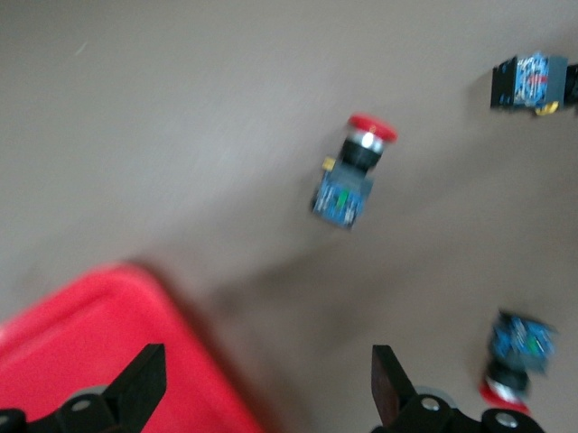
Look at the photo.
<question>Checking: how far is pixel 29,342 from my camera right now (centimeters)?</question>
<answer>26cm.</answer>
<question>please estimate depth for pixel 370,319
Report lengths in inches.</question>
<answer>11in.</answer>
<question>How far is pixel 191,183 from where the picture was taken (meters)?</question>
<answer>0.27m.</answer>
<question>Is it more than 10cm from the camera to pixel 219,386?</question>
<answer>Yes.</answer>
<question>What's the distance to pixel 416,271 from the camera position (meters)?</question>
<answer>0.29m.</answer>
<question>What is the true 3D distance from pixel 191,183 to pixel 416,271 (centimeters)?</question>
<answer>19cm.</answer>
